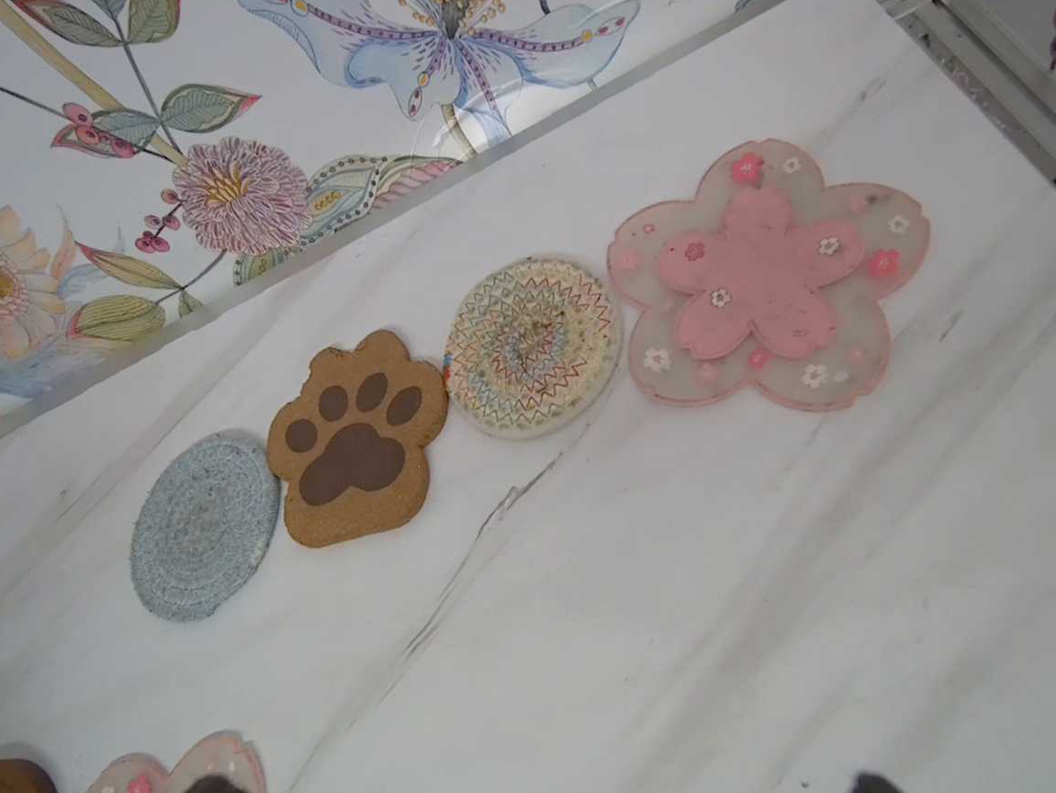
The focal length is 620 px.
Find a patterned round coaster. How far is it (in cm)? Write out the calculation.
Location: (535, 349)
Edge pixels: (533, 256), (533, 437)
Span in pixels = 437 - 256 = 181 px
Physical span ≈ 10.6 cm
Depth = focal length · physical span / span in pixels = 620 · 10.6 / 181 = 36.3 cm
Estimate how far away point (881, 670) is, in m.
0.241
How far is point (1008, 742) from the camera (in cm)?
22.0
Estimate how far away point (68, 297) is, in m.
0.456
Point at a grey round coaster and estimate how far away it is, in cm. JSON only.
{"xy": [205, 524], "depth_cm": 37.7}
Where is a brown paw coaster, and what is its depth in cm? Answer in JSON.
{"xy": [356, 441], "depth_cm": 35.7}
